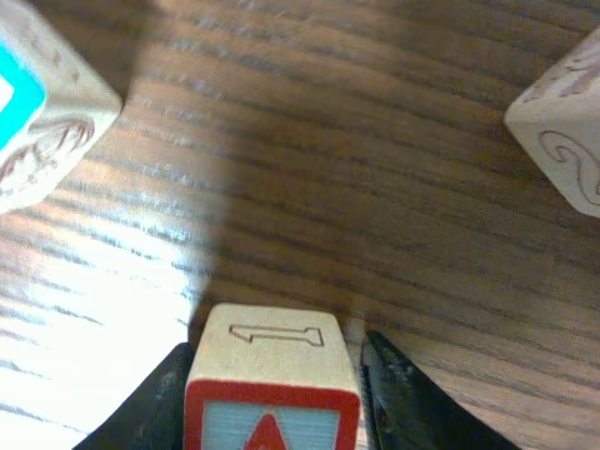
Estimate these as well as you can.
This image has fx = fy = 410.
The block near (273, 395): nearer than 5 cm to the end effector's fingertips? (yes/no)
=> Yes.
